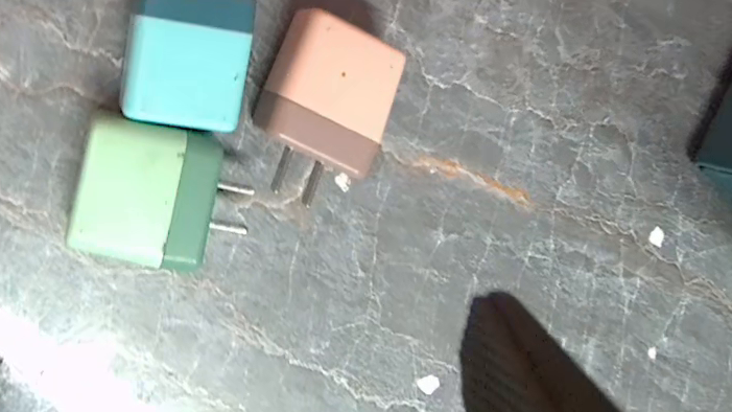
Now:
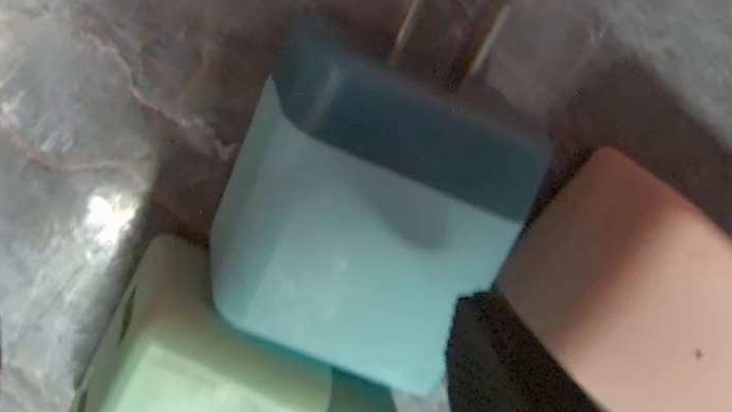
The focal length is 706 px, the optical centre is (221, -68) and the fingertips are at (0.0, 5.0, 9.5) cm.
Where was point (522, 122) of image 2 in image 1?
out of view
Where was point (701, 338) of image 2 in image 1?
[342, 66]
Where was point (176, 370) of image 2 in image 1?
[112, 142]
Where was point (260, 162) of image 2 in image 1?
[132, 42]
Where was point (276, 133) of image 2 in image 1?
[135, 24]
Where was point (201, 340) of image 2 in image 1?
[121, 130]
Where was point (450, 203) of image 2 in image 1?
[220, 31]
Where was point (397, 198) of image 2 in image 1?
[196, 35]
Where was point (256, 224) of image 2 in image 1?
[136, 68]
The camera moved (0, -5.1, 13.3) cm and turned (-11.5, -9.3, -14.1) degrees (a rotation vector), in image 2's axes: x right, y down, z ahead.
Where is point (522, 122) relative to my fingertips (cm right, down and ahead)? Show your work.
Match in image 1: out of view, so can't triangulate
Estimated depth ≈ 11.4 cm
Right of the camera ≈ 4.9 cm
Down from the camera ≈ 2.9 cm
Offset = (right, down, depth) - fingertips = (4.9, 2.9, 11.4) - (0.0, 5.0, 9.5) = (4.9, -2.1, 1.9) cm
Would closing now pinch that exact spot? no
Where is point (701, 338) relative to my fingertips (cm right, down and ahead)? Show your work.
Match in image 1: (342, 66)
Lens distortion: small
Corrected for the turn = (342, 66) rotated by (11.5, 9.3, 14.1) degrees = (439, -34)
Disparity in y = -34 - 338 = -372 px
Pixels from centre = -34 - (-68) = 34 px
Depth = (focal length · move down - pixels from centre · move ahead) / disparity = (706 · (-5.1) - 34 · 13.3) / (-372) = (-3600.6 - 452.2) / (-372) = -4052.8 / (-372) = 10.9 cm
Right of the camera ≈ 7.4 cm
Down from the camera ≈ 5.9 cm
Offset = (right, down, depth) - fingertips = (7.4, 5.9, 10.9) - (0.0, 5.0, 9.5) = (7.4, 0.9, 1.4) cm
Would closing now pinch that exact spot? no
